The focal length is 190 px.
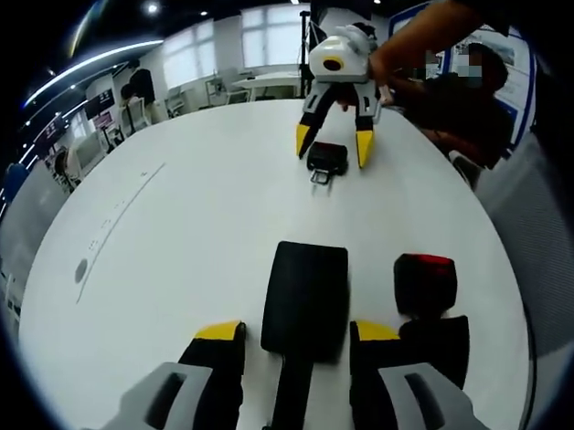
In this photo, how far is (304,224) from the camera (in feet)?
0.604

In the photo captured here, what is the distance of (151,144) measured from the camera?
16.90 inches

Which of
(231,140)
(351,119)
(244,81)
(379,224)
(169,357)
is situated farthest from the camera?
(244,81)

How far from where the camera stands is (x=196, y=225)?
0.628 ft

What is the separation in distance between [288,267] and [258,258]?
48 mm

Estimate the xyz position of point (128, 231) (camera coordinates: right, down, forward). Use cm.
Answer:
(-21.4, 1.7, 19.5)

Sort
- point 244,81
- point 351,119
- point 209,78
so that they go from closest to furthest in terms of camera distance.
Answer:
point 351,119 < point 244,81 < point 209,78

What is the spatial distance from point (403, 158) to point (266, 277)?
29.0 cm

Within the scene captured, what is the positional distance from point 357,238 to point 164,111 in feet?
11.628

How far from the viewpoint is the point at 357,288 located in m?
0.135

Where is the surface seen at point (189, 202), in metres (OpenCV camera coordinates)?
(-0.122, -0.018, 0.221)

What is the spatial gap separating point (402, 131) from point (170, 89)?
4416 millimetres

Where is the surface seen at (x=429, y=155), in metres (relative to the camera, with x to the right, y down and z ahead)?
(0.275, -0.123, 0.291)

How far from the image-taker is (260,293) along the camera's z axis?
13.8 centimetres

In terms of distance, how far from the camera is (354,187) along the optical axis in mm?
220

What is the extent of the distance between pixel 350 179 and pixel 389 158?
0.106 meters

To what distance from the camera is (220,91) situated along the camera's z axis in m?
2.939

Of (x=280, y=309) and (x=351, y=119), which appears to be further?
(x=351, y=119)

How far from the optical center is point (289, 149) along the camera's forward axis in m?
0.295

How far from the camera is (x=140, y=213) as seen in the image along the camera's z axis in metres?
0.217

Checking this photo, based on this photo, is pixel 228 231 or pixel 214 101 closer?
pixel 228 231

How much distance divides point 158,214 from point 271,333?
0.681ft

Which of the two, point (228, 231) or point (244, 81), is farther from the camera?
point (244, 81)
